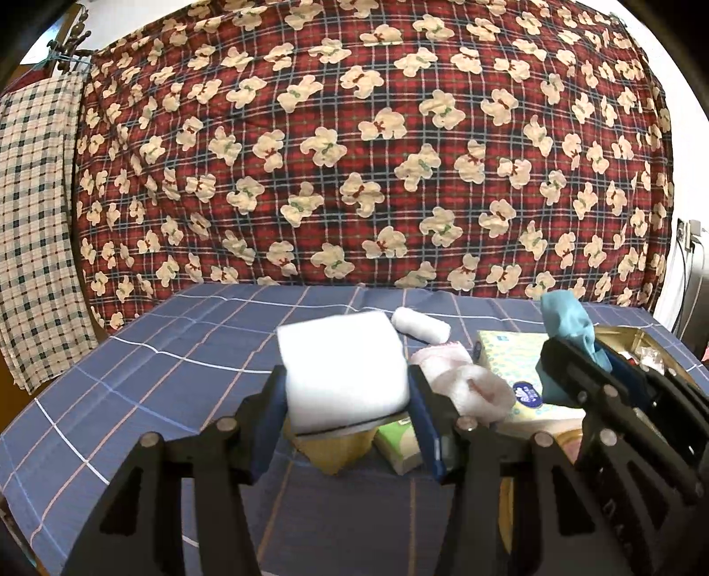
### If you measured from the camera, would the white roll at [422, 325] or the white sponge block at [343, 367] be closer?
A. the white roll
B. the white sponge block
B. the white sponge block

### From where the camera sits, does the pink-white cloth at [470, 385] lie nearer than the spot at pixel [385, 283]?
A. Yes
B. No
A. Yes

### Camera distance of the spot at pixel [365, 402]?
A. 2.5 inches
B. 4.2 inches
B. 4.2 inches

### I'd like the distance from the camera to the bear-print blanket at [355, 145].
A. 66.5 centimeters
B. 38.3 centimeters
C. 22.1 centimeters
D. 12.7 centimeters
B. 38.3 centimeters

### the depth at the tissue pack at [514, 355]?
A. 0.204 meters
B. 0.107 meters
A. 0.204 meters

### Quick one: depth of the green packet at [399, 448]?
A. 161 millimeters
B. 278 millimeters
A. 161 millimeters

